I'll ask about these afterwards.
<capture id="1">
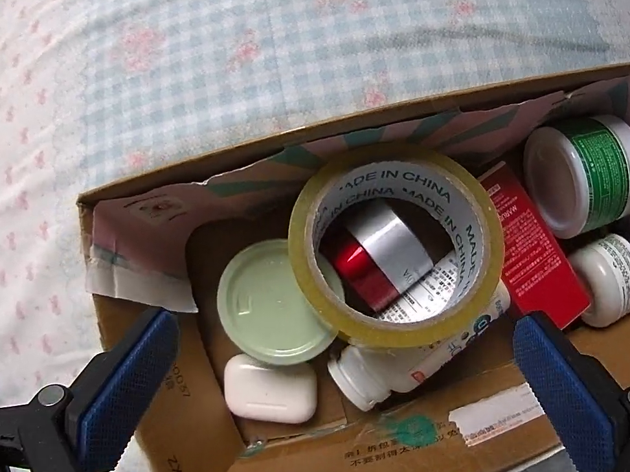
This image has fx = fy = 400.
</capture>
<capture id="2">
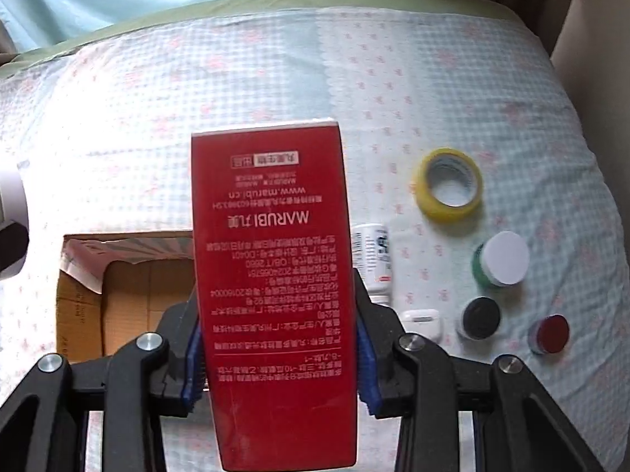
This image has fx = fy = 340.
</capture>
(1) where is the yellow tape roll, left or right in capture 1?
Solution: right
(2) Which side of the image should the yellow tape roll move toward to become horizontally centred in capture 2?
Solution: left
